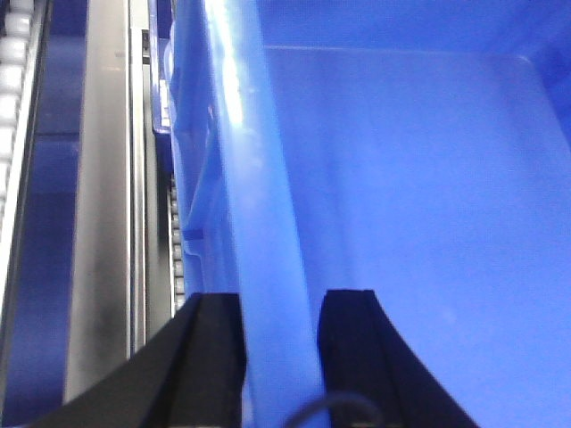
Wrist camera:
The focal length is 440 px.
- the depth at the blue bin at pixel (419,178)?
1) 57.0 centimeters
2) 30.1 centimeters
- 2) 30.1 centimeters
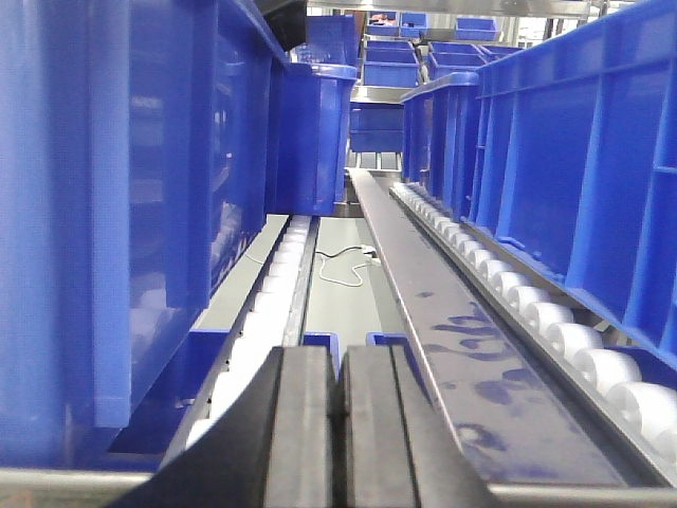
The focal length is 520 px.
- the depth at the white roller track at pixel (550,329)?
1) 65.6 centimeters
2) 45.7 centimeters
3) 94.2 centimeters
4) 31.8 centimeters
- 4) 31.8 centimeters
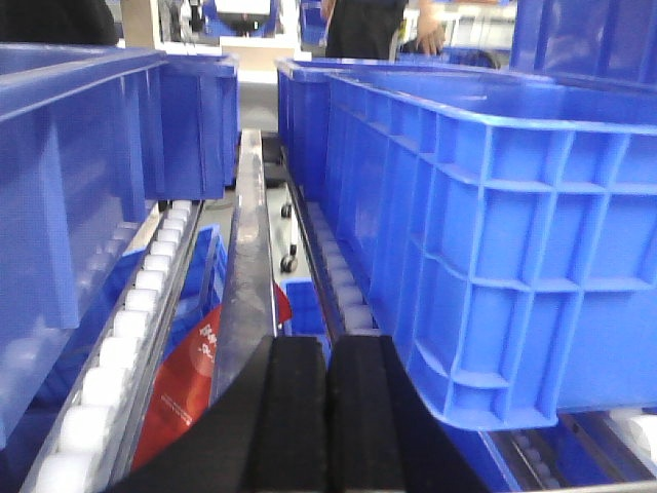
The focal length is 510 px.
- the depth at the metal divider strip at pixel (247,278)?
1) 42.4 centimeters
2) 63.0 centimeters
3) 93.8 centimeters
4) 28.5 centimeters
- 1) 42.4 centimeters
